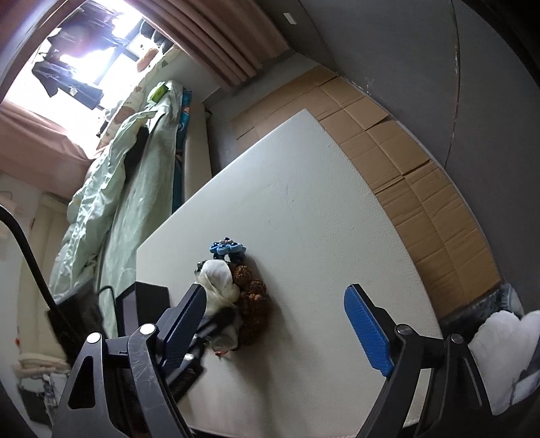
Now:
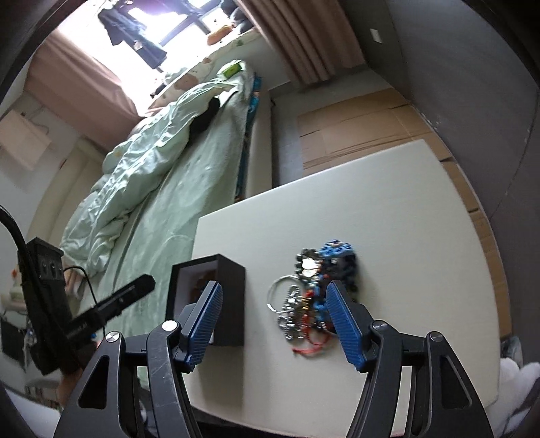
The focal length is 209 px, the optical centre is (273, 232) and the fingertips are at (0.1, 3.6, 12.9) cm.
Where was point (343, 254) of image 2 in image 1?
[226, 251]
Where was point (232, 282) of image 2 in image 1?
[156, 304]
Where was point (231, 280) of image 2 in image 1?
[155, 302]
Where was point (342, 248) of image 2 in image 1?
[227, 246]
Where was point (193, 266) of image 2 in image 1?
[128, 295]
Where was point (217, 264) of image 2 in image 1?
[136, 291]
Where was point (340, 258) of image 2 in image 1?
[230, 256]
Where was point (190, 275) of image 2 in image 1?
[133, 302]
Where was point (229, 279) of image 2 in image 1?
[152, 302]
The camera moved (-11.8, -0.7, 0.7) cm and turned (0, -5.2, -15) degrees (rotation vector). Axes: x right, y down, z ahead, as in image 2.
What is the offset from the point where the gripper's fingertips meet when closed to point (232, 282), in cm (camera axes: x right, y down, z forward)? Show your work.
Match in image 1: (156, 304)
Lens distortion: too large to triangulate
Depth by eye ~ 26.6 cm
Right of the camera ~ -5.4 cm
Down from the camera ~ 6.7 cm
Offset = (right, down, depth) - fingertips = (-5.4, 6.7, 26.6) - (0.1, 3.6, 12.9) = (-5.5, 3.1, 13.7) cm
Would closing now pinch that exact spot? no
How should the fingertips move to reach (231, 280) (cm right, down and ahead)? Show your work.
Match in image 1: (155, 302)
Lens distortion: too large to triangulate
Depth by eye ~ 26.6 cm
Right of the camera ~ -5.5 cm
Down from the camera ~ 6.4 cm
Offset = (right, down, depth) - fingertips = (-5.5, 6.4, 26.6) - (0.1, 3.6, 12.9) = (-5.6, 2.8, 13.7) cm
Would closing now pinch that exact spot? no
